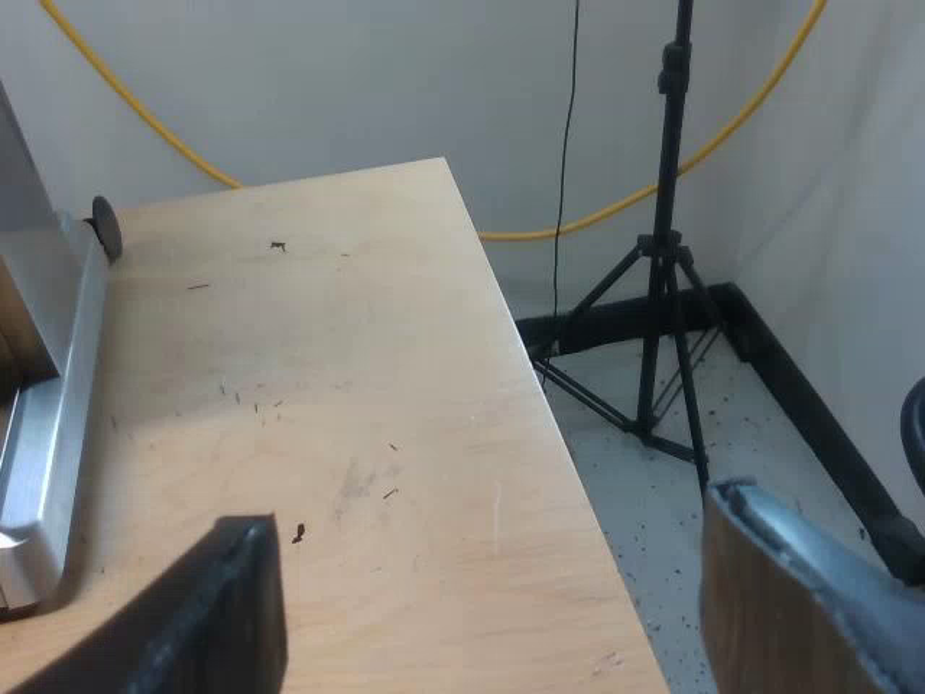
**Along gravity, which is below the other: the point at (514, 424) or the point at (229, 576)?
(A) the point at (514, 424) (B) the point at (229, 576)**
A

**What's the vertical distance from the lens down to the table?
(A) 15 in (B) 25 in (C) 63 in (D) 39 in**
A

